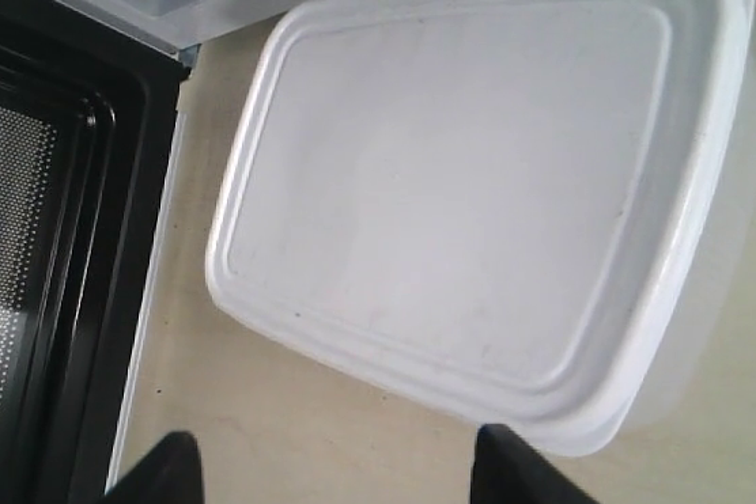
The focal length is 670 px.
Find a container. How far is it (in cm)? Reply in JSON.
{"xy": [457, 204], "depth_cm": 21.4}
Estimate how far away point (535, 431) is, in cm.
17.3
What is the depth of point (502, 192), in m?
0.20
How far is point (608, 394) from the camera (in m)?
0.16
